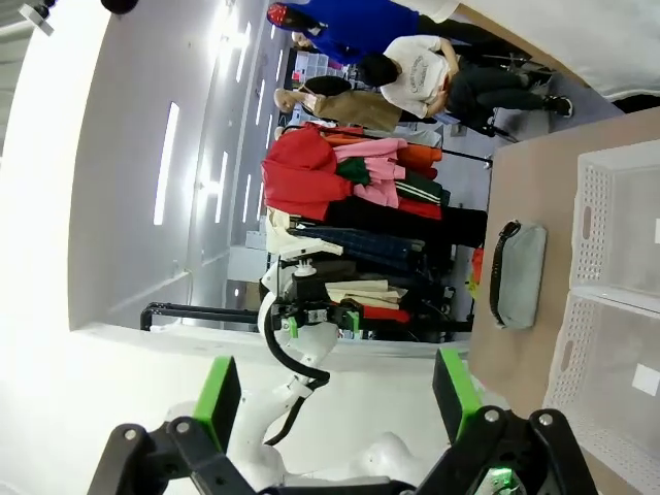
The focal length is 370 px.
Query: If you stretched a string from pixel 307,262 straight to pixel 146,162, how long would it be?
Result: approx. 7.7 ft
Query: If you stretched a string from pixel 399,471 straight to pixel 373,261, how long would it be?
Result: approx. 4.0 ft
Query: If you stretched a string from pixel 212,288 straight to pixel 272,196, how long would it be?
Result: approx. 10.7 ft
